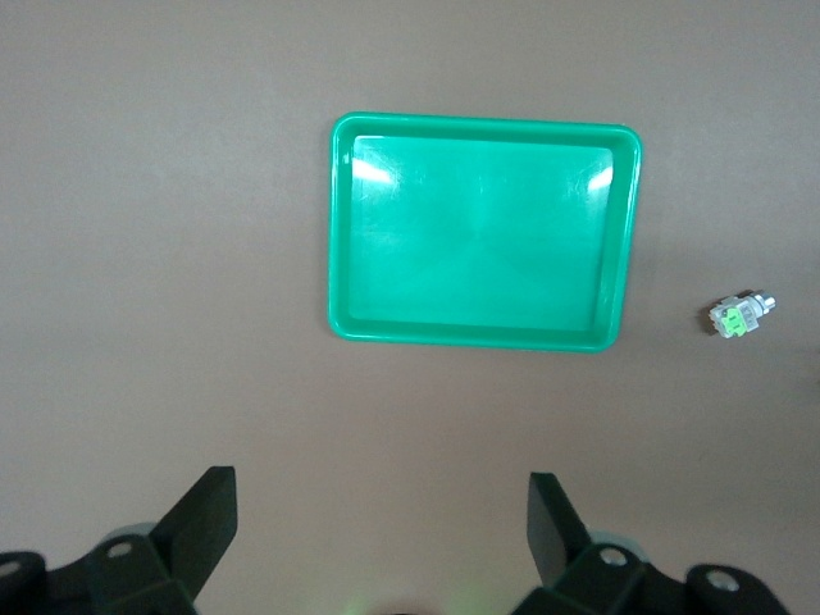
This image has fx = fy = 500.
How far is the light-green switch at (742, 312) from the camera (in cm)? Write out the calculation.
Real span: about 7.1 cm
Edge pixels: (714, 326), (773, 297)
Span in pixels = sqrt((773 - 714)^2 + (326 - 297)^2) = 66 px
Distance from the camera = focal length * real span / span in pixels = 500 * 7.1 / 66 = 53.8 cm
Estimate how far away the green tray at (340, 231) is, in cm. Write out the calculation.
Real span: about 33.7 cm
Edge pixels: (330, 225), (632, 240)
Span in pixels = sqrt((632 - 330)^2 + (240 - 225)^2) = 302 px
Distance from the camera = focal length * real span / span in pixels = 500 * 33.7 / 302 = 55.8 cm
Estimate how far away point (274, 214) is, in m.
0.57
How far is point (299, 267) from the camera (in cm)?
58.7
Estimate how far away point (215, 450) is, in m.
0.64
